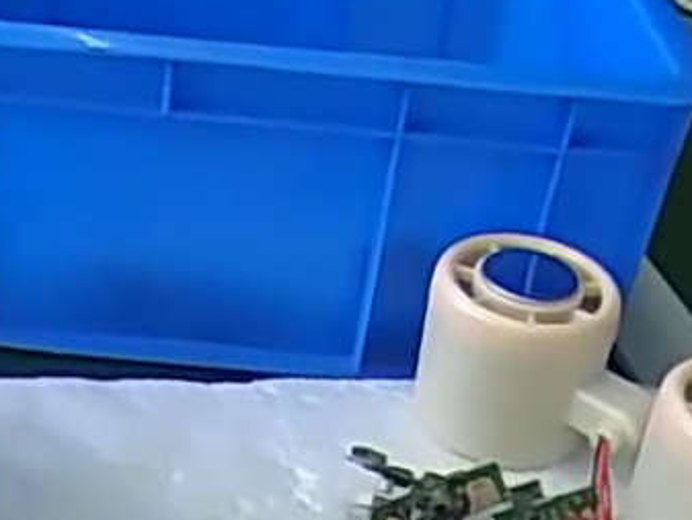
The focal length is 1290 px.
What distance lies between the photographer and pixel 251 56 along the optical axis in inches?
15.15

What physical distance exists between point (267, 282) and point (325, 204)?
0.046 m

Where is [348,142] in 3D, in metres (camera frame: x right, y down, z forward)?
(0.000, -0.037, 0.410)

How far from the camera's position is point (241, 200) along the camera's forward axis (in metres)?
0.440

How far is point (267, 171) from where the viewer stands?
16.80 inches

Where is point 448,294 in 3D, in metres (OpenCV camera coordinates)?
(0.030, 0.011, 0.401)

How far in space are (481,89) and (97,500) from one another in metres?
0.167

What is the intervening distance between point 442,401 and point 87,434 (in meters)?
0.112

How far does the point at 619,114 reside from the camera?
40.6cm

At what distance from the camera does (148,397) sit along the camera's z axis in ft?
1.382

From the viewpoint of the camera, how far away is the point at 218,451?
0.405 metres

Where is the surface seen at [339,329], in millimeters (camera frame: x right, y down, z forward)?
(-3, 25, 476)

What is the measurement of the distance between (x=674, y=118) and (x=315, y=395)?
5.59 inches

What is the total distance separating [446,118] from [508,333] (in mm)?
69

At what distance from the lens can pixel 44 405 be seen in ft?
1.347

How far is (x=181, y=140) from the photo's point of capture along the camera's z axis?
0.418 meters

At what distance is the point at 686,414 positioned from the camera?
14.33 inches
